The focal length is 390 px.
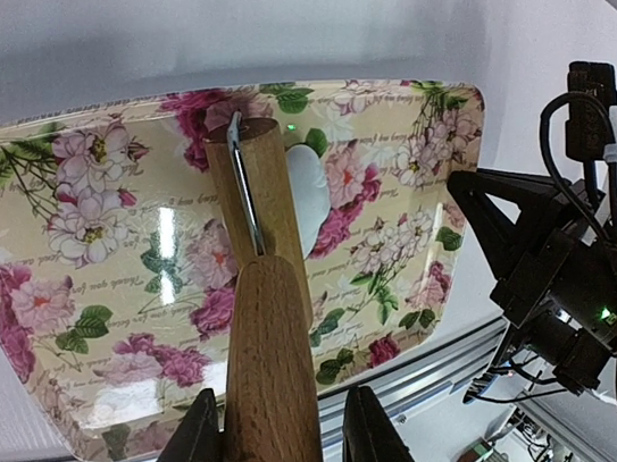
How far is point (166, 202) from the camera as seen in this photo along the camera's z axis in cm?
16.6

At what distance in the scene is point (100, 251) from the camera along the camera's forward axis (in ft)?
0.520

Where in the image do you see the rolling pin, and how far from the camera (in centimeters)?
(272, 330), 10.5 centimeters

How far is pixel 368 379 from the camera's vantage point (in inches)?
12.96

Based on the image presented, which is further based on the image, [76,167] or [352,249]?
[352,249]

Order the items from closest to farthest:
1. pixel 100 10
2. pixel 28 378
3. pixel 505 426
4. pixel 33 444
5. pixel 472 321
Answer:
pixel 100 10, pixel 28 378, pixel 33 444, pixel 472 321, pixel 505 426

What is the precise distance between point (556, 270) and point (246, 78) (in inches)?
7.51

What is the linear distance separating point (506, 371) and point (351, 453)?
53.1cm

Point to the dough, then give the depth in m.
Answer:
(309,189), 0.186 m

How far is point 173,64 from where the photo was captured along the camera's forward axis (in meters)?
0.144

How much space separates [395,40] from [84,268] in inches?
7.91

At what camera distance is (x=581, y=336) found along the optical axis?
1.405ft

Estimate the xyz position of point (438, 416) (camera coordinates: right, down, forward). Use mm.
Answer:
(174, 247, 459)

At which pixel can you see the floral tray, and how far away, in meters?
(59, 285), 0.154 meters

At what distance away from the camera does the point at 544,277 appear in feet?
0.624

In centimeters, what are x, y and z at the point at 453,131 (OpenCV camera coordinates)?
(10.0, -6.7, 24.6)

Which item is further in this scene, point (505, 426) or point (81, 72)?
point (505, 426)

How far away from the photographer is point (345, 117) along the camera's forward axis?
0.199 metres

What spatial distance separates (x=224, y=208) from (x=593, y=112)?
0.625ft

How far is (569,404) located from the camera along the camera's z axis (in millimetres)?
611
